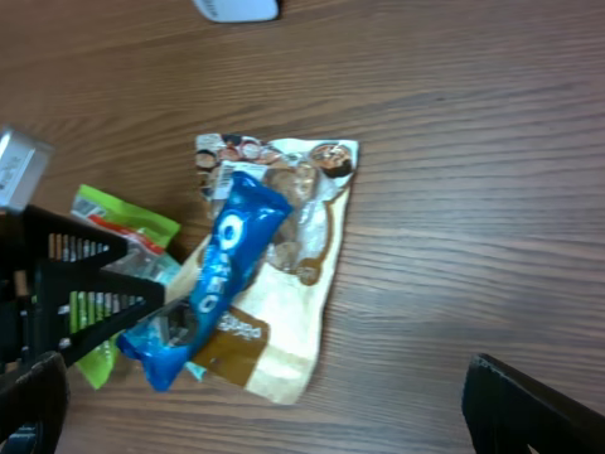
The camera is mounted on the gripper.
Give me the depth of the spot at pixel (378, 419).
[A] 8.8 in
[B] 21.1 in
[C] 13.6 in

C

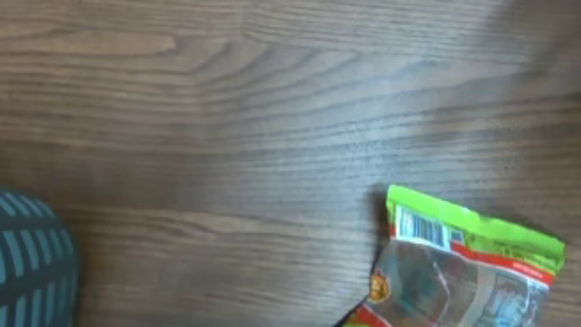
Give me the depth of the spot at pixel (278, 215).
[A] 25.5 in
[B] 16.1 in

B

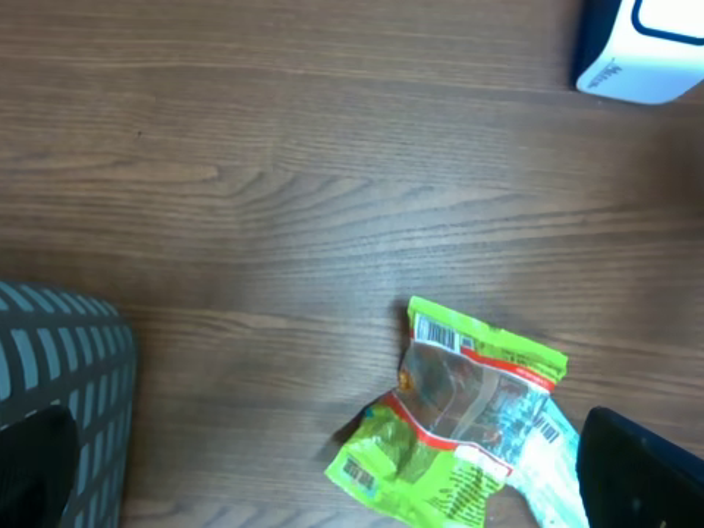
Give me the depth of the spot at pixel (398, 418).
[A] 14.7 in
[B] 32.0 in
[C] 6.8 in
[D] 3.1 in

A

